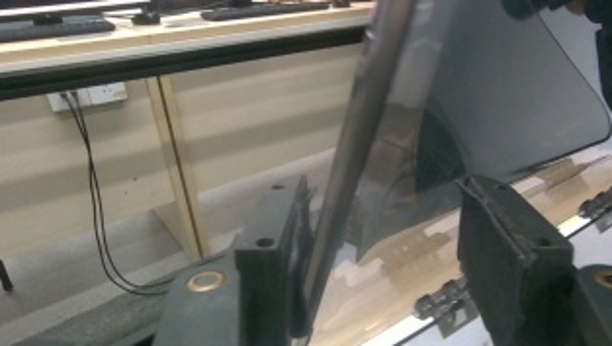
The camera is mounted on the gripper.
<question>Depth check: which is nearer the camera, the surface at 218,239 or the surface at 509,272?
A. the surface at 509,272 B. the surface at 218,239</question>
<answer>A.</answer>
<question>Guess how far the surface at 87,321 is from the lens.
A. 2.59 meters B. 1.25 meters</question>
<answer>B.</answer>
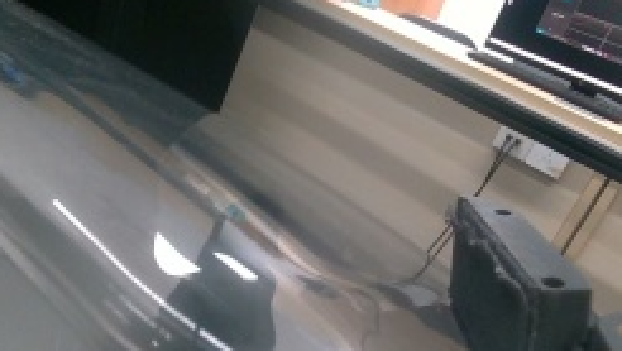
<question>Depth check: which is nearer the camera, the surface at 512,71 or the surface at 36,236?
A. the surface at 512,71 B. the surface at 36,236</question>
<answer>B.</answer>
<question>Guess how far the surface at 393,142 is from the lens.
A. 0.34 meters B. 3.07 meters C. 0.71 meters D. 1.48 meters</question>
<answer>D.</answer>
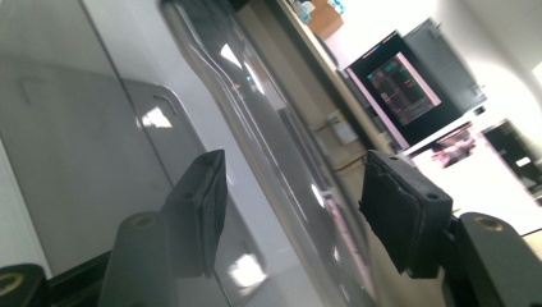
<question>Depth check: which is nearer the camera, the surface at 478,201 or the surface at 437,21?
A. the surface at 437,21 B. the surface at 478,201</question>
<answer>B.</answer>
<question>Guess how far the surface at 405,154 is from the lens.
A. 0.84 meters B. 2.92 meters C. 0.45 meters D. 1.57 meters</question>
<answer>D.</answer>
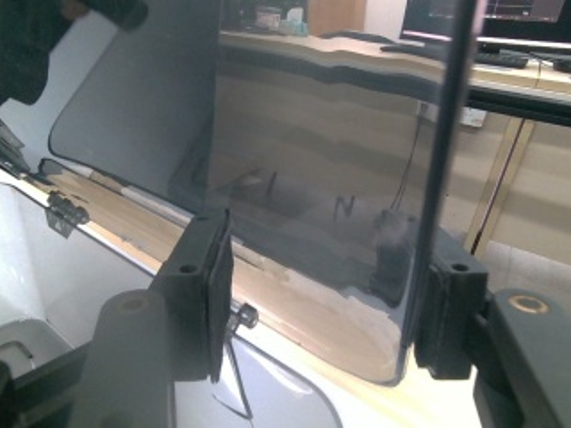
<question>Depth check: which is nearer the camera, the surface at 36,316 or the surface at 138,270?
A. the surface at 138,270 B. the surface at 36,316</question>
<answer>A.</answer>
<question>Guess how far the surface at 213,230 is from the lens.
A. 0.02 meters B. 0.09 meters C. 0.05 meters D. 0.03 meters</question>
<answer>B.</answer>
